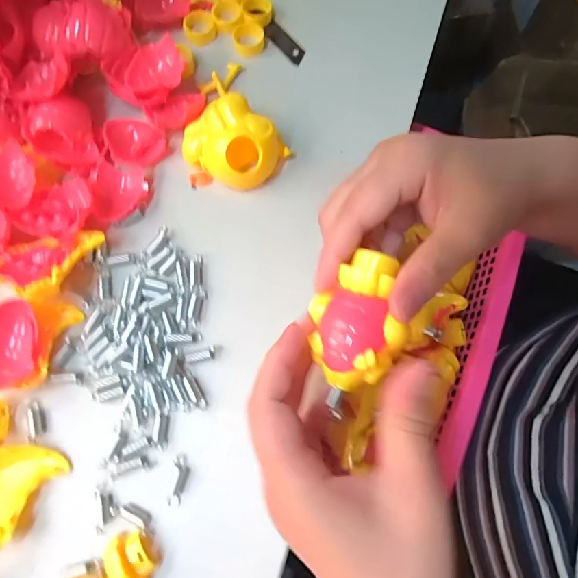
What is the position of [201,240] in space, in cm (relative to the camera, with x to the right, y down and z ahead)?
(-6.2, -3.4, 29.7)

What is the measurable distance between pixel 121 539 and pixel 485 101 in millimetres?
988

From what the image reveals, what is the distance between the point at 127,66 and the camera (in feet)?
1.04

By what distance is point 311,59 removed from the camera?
0.36 m

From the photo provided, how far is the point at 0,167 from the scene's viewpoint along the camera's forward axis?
0.911 ft

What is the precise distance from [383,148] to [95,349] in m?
0.21

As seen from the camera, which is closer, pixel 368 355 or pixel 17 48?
pixel 368 355

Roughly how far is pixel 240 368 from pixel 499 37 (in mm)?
1133

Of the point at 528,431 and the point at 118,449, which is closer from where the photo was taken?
the point at 118,449

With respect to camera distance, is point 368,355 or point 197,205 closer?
point 368,355

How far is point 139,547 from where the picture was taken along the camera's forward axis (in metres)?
0.23

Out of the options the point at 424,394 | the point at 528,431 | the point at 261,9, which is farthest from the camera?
the point at 261,9

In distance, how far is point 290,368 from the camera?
196mm

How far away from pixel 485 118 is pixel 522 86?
0.272 ft

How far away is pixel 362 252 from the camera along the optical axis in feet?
0.69

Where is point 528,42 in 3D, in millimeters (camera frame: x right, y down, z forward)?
(588, -606, 1026)

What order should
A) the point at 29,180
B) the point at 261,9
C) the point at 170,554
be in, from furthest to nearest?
1. the point at 261,9
2. the point at 29,180
3. the point at 170,554

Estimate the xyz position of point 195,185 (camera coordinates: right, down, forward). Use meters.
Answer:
(-0.069, -0.077, 0.310)

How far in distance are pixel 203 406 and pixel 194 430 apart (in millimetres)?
15

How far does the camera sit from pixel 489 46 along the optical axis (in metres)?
1.05

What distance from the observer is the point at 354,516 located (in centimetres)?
16.8

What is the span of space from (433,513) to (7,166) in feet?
1.05

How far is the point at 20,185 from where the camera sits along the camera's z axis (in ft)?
0.92
